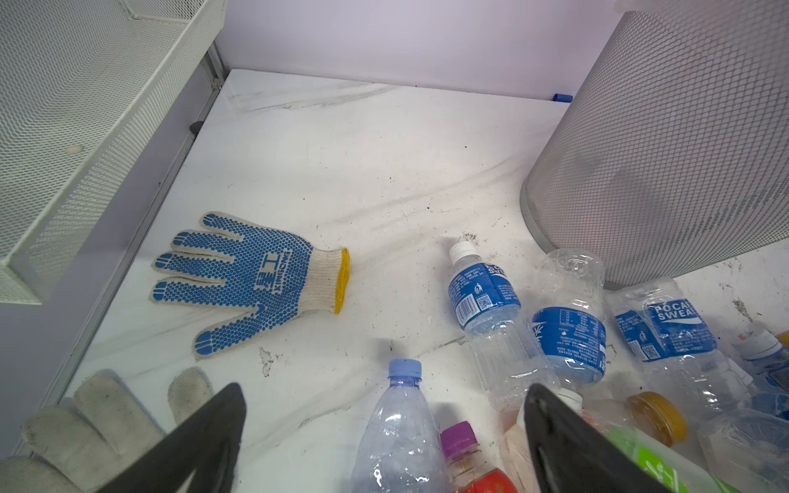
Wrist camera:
Question: Could the gripper sweep through the whole right half of the photo and hit the white glove at [91, 449]?
Answer: no

Question: If the items were listed from top to bottom as they appear in the image, would the blue-dotted glove at [256, 268] come before the white glove at [91, 449]?
Answer: yes

Question: Put a dot at the midpoint of the white glove at [91, 449] and the blue-labelled bottle at [511, 362]: is the blue-labelled bottle at [511, 362] to the dot's left or right?
Answer: right

Question: If the blue-dotted glove at [256, 268] is tapped gently on its right side as the camera sees it, so it shifts a bit, are the blue-labelled bottle at [511, 362] and the blue-dotted glove at [256, 268] further apart or closer together afterwards?
Answer: further apart

Question: Relative to the lilac cap at [458, 438], is a leftward gripper move in the camera view a move away from or toward it?
Answer: away from

